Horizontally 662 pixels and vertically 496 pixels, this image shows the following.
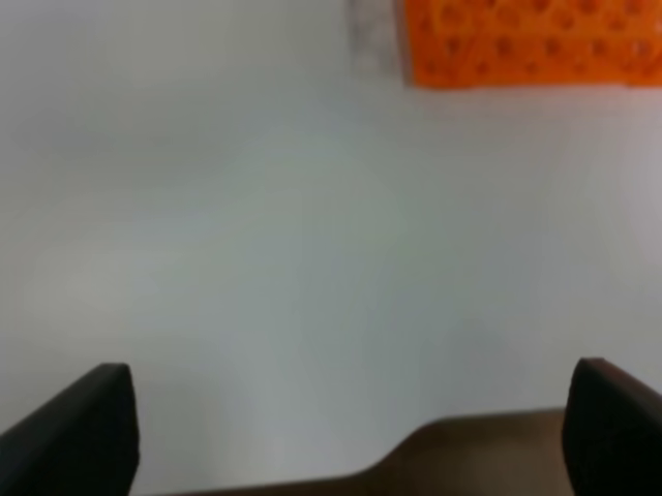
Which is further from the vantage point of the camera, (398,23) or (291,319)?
(398,23)

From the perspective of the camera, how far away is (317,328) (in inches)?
14.43

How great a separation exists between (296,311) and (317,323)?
14 mm

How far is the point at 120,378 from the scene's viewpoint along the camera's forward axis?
0.376ft

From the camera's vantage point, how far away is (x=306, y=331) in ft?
1.197

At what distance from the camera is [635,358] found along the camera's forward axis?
39.0 cm

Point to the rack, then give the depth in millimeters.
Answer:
(528,42), 410 millimeters

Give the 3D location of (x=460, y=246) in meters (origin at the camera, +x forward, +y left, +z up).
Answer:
(0.403, -0.080, 0.002)

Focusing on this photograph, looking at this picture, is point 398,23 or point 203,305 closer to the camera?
point 203,305

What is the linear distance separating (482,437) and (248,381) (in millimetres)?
135

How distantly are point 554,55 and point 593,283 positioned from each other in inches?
6.12

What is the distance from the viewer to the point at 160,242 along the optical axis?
1.219ft

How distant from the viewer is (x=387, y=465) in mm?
341

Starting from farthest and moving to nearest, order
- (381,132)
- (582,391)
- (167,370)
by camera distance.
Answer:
(381,132), (167,370), (582,391)

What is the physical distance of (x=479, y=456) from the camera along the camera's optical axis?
1.151 feet

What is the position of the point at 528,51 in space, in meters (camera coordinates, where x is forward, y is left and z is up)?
(0.419, -0.127, 0.132)

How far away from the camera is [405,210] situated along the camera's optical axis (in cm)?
40.7

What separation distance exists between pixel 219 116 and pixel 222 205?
64 mm
